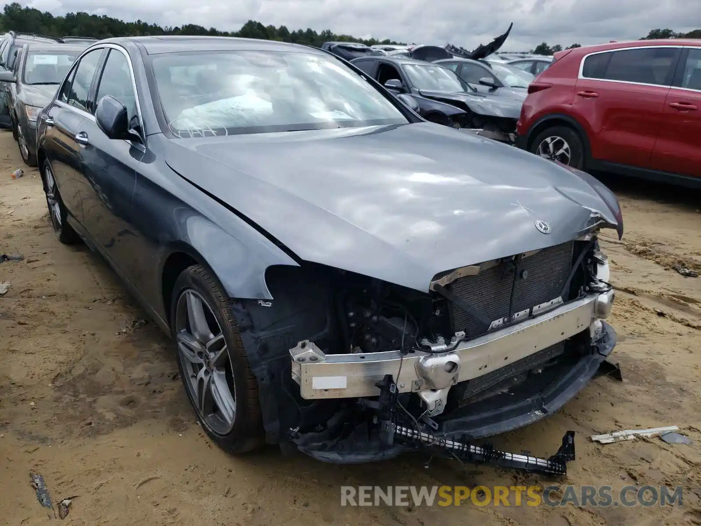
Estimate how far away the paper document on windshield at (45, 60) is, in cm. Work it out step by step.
Edge pixels: (33, 59), (57, 59)
Actual span ≈ 36.9 cm
Span in pixels = 57 − 33 = 24 px
Focal length ≈ 570 px
Depth = focal length × actual span / span in pixels = 570 × 36.9 / 24 = 876.4 cm
